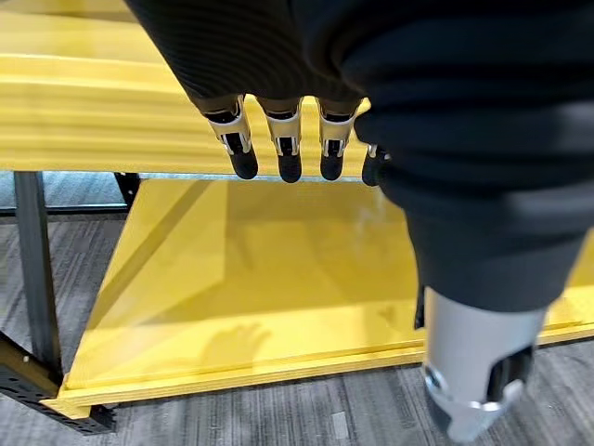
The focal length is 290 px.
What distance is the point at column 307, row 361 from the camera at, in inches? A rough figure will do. Somewhere near 16 inches.
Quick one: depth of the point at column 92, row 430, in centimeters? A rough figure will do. Approximately 47 centimeters.
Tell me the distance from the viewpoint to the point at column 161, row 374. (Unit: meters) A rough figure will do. Approximately 0.39 meters.
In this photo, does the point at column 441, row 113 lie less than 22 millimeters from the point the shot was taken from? no
